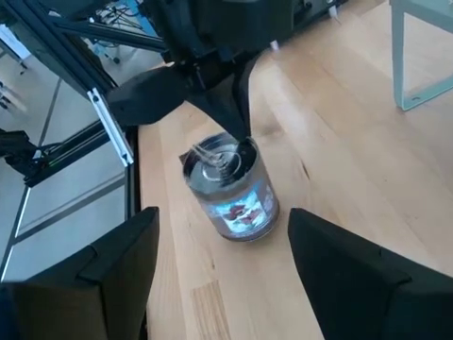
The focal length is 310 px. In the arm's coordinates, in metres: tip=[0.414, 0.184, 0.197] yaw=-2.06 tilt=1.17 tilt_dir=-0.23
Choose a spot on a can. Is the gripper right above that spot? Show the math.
Can: pixel (234, 197)
Going straight down, the gripper lands: below the picture
Gap right in the picture ≈ -0.046 m
Gap up in the picture ≈ 0.103 m
Picture right, in the arm's axes = (cos(yaw), sin(yaw)) = (cos(-2.06), sin(-2.06)) = (-0.470, -0.883)
Picture up, in the arm's axes = (-sin(yaw), cos(yaw)) = (0.883, -0.470)
Move = gap right · picture right + gap up · picture up = -0.046 · (-0.470, -0.883) + 0.103 · (0.883, -0.470) = (0.113, -0.008) m
Target = tip + move = (0.414, 0.184) + (0.113, -0.008) = (0.527, 0.176) m
Distance to move = √(0.113² + (-0.008)²) = 0.113 m
Lined up (within 0.02 m)? 0.113 ≥ 0.02, so no
